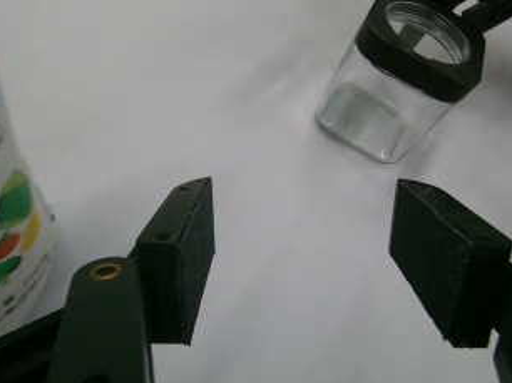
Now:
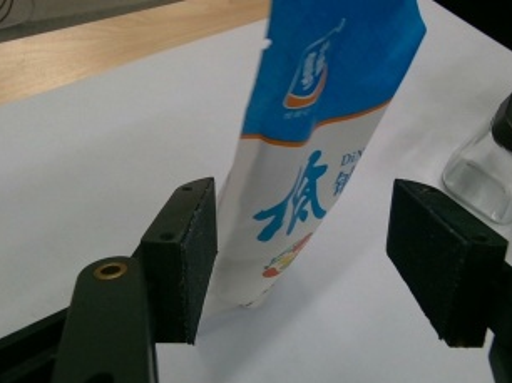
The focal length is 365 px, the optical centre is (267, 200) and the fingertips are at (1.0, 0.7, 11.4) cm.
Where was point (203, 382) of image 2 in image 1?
out of view
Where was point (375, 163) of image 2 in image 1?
[227, 103]
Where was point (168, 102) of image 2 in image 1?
out of view
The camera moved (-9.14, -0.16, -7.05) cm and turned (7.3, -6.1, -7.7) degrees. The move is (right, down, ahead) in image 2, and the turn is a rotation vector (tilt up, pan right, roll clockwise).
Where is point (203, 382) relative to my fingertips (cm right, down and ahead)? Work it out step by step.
Same point in image 1: out of view, so can't triangulate
Depth ≈ 19.2 cm
Right of the camera = (x - centre x) × depth / focal length = (203 - 267) × 19.2 / 365 = -3.4 cm
Down from the camera = (y - centre y) × depth / focal length = (382 - 200) × 19.2 / 365 = 9.6 cm
Offset = (right, down, depth) - fingertips = (-3.4, 9.6, 19.2) - (1.0, 0.7, 11.4) = (-4.4, 8.9, 7.8) cm
If I closed now, would that point be between the fingertips? no
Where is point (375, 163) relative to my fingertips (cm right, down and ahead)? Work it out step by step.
Same point in image 1: (227, 103)
Lens distortion: small
With the camera's turn undone = (227, 103) rotated by (-7.3, 6.1, 7.7) degrees = (276, 150)
Disparity in x = 276 - 375 = -99 px
Pixels from centre = 276 - 267 = 9 px
Depth = (focal length × move right - pixels from centre × move ahead) / disparity = (365 × (-9.14) - 9 × (-7.05)) / (-99) = (-3336.1 - (-63.45)) / (-99) = -3272.65 / (-99) = 33.1 cm
Right of the camera = (x - centre x) × depth / focal length = (375 - 267) × 33.1 / 365 = 9.8 cm
Down from the camera = (y - centre y) × depth / focal length = (163 - 200) × 33.1 / 365 = -3.4 cm
Offset = (right, down, depth) - fingertips = (9.8, -3.4, 33.1) - (1.0, 0.7, 11.4) = (8.8, -4.1, 21.7) cm
If I closed now, would that point be between the fingertips? no
